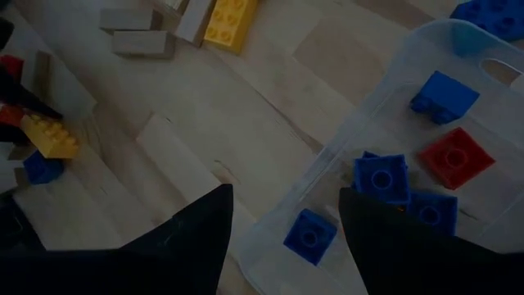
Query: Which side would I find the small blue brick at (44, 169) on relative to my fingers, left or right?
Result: Left
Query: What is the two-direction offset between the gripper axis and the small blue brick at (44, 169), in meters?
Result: Left: 0.277 m; down: 0.079 m
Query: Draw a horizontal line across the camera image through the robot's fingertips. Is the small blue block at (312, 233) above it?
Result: No
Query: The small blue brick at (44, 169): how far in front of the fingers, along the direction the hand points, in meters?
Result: 0.193 m
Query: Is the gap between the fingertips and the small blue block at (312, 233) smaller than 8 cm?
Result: No
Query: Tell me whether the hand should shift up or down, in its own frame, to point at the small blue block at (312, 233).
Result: Down
